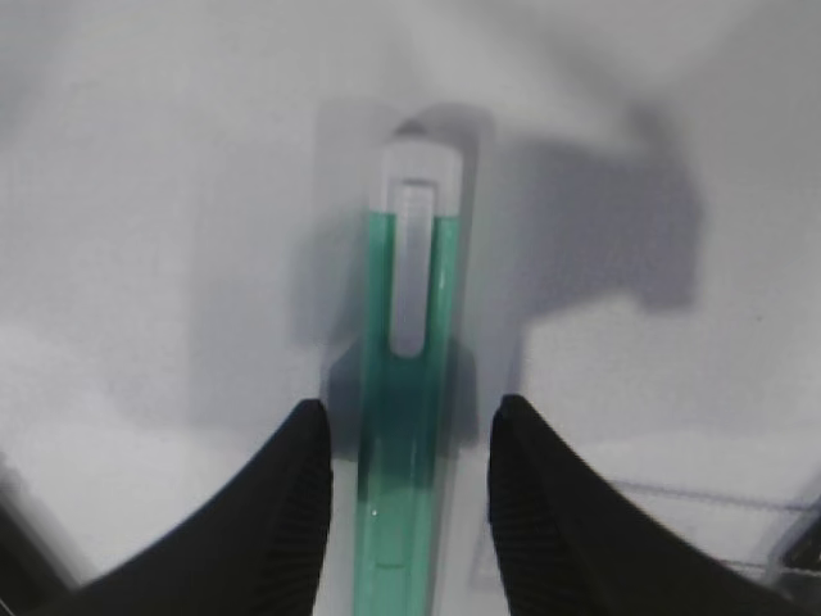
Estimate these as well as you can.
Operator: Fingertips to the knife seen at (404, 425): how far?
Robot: 0.007 metres
